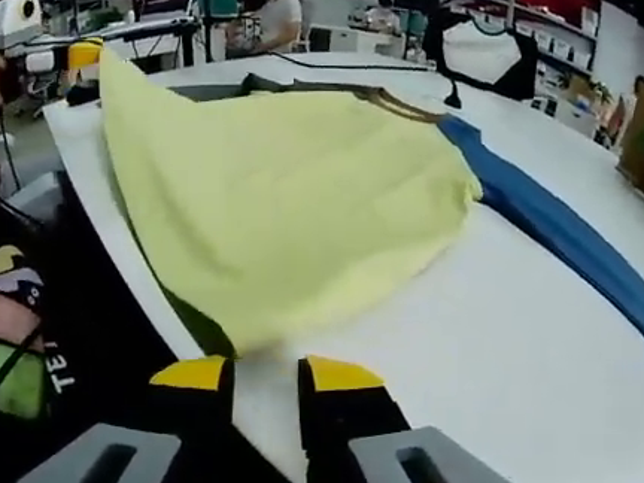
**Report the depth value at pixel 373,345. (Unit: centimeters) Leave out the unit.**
14.1

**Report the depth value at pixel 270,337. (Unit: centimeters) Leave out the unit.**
13.4

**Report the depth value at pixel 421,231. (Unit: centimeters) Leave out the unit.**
20.6

